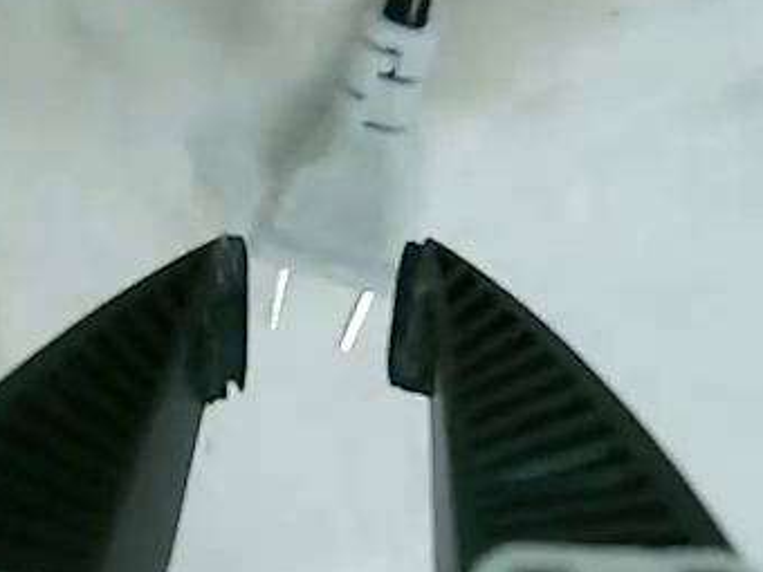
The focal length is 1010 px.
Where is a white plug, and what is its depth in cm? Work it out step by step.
Pixel: (344, 216)
Edge pixels: (301, 157), (417, 205)
Span in the image = √((417 − 301)² + (205 − 157)²) = 126 px
True span ≈ 1.8 cm
Distance from the camera = focal length × true span / span in the image = 1010 × 1.8 / 126 = 14.4 cm
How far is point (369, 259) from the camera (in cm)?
14.9
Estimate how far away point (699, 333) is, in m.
0.15
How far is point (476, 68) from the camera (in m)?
0.13
